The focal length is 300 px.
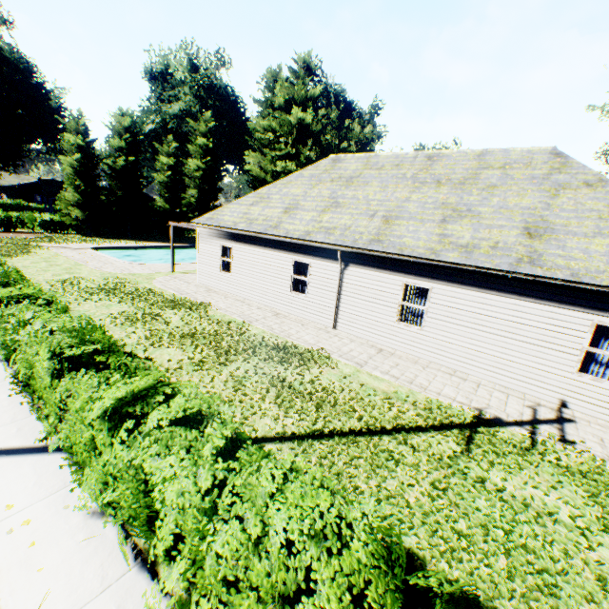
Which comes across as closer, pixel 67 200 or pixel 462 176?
pixel 462 176

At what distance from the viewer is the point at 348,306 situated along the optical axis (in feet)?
39.7

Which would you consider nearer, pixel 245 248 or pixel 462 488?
pixel 462 488

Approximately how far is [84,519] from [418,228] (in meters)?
11.2

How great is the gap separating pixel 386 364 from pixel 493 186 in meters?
7.62

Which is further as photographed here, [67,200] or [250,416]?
[67,200]

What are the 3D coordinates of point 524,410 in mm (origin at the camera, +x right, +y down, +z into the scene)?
(5833, 2809, 8062)

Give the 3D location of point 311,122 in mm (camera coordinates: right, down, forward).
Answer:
(941, -24031, 40156)

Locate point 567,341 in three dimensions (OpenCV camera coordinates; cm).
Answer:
(707, 98, 818)

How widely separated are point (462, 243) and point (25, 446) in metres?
11.6

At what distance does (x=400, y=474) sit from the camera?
551 cm

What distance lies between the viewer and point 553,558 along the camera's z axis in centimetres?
424

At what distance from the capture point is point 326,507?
107 inches

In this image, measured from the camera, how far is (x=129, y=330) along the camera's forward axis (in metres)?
10.4

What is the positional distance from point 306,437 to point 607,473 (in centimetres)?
607

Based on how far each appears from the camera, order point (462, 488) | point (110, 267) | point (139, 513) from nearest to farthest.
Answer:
point (139, 513) < point (462, 488) < point (110, 267)

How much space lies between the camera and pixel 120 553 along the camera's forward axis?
3719 mm

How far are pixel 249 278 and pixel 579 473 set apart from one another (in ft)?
43.4

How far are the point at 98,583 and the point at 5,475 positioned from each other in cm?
253

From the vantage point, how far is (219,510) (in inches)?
104

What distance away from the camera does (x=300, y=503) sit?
277 cm

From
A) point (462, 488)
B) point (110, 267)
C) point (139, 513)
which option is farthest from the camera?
point (110, 267)

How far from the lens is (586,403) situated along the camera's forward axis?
320 inches
